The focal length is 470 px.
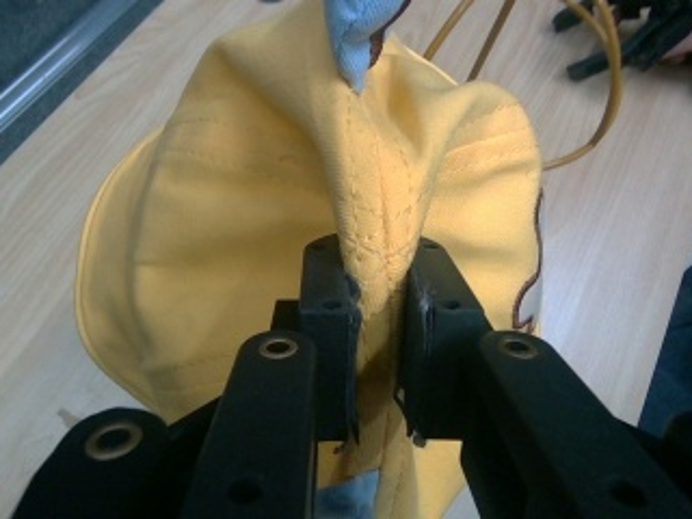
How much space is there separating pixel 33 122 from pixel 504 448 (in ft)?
4.53

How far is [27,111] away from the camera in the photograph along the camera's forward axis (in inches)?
44.72

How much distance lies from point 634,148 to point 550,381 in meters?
0.53

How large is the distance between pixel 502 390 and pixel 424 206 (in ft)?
0.15

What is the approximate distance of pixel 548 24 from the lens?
550 millimetres

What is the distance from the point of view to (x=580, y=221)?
0.46 metres

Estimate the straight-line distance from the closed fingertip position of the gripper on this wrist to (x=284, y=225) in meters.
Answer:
0.04

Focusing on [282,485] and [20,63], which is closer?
[282,485]

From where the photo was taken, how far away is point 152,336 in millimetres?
142

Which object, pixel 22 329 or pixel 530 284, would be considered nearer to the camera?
pixel 530 284

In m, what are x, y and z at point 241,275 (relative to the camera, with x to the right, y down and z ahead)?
(-0.032, 0.005, 0.140)

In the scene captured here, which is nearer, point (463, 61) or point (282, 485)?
point (282, 485)

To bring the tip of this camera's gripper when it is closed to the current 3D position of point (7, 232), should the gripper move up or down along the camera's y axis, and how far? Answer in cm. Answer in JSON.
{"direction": "up", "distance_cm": 3.0}

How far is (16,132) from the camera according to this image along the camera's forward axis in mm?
1111

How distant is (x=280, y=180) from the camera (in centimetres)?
13.5

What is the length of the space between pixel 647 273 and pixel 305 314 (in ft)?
1.54

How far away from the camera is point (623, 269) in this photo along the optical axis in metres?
0.45

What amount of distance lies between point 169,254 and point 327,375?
82 millimetres

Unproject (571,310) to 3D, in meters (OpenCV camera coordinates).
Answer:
(0.203, 0.046, 0.430)

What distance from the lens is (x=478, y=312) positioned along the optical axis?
0.08 meters

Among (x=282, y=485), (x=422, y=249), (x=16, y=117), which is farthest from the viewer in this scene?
(x=16, y=117)

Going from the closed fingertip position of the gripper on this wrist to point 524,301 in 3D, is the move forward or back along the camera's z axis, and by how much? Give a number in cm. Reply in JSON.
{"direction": "forward", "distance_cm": 3.2}

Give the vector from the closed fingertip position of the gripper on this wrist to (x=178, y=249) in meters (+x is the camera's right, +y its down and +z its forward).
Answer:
(-0.057, -0.009, 0.028)

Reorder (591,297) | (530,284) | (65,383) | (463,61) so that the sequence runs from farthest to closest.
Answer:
(463,61)
(591,297)
(65,383)
(530,284)

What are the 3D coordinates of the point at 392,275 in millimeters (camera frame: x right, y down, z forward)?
(9, 3, 95)

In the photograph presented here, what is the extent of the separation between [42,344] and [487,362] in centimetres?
40.6

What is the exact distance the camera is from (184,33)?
1.625ft
